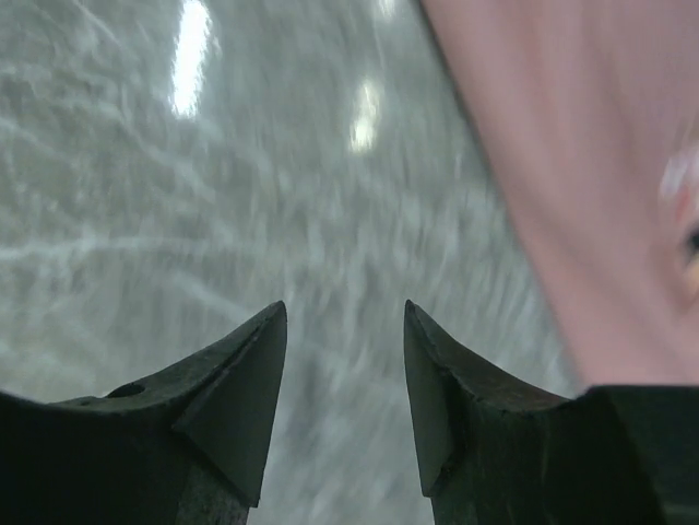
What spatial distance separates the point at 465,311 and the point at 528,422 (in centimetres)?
23.4

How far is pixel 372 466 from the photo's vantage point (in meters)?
0.279

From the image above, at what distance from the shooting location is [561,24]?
9.86 inches

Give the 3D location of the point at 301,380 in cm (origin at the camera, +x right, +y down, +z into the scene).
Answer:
(-3.4, 7.3, 26.1)

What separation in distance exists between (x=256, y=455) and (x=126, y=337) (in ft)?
0.557

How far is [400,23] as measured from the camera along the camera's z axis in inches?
9.29

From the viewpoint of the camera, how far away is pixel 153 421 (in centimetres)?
5.6

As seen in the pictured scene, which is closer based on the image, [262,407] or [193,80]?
[262,407]

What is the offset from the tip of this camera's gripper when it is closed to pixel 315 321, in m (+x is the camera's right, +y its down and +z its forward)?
(-0.020, 0.018, 0.107)

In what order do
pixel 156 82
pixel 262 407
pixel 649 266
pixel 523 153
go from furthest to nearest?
pixel 649 266 → pixel 523 153 → pixel 156 82 → pixel 262 407

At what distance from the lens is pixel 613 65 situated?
25.9 centimetres

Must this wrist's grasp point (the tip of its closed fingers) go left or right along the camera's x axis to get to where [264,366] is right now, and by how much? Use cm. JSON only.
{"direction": "left", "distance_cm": 2.0}

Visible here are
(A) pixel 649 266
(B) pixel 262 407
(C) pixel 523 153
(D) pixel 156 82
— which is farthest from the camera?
(A) pixel 649 266

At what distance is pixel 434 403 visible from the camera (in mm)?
87

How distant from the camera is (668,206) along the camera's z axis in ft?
0.921

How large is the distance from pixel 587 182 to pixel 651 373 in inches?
5.80

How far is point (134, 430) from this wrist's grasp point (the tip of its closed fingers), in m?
0.101

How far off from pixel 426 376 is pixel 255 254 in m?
0.168

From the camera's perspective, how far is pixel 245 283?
246mm

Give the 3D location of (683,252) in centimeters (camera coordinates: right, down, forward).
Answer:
(22.0, -0.6, 28.8)

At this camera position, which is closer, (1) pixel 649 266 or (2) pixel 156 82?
(2) pixel 156 82

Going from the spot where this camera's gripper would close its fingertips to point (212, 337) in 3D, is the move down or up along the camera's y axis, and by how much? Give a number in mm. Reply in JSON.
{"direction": "down", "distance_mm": 26}

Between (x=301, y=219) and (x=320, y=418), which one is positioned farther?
(x=320, y=418)

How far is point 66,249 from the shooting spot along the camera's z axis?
0.228 m

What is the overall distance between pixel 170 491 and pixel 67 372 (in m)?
0.222

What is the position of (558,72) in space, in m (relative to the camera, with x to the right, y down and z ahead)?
(0.120, -0.112, 0.255)

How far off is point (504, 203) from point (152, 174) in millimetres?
203
